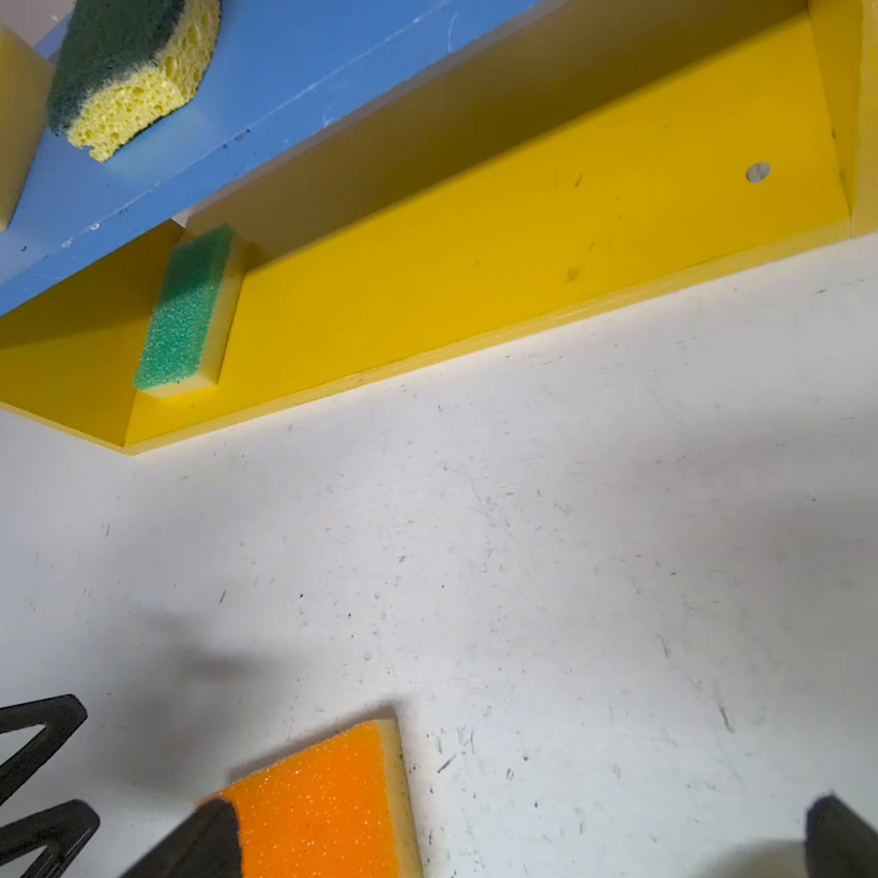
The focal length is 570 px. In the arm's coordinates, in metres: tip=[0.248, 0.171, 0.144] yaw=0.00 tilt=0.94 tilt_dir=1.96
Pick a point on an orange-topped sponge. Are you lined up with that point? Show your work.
Orange-topped sponge: at (328, 828)
Spot straight below the gripper: (691, 779)
Error right in the picture: about -0.154 m
Error up in the picture: about -0.020 m
Picture right, in the arm's axes = (cos(yaw), sin(yaw)) = (cos(0.00), sin(0.00)) = (1.000, 0.000)
Picture up, in the arm's axes = (-sin(yaw), cos(yaw)) = (0.000, 1.000)
Move = error right * picture right + error up * picture up = -0.154 * (1.000, 0.000) + (-0.020) * (0.000, 1.000) = (-0.154, -0.020) m
Target = tip + move = (0.248, 0.171) + (-0.154, -0.020) = (0.094, 0.151) m
Distance to move = sqrt((-0.154)^2 + (-0.020)^2) = 0.155 m
Lined up (within 0.02 m)? 0.155 >= 0.02, so no
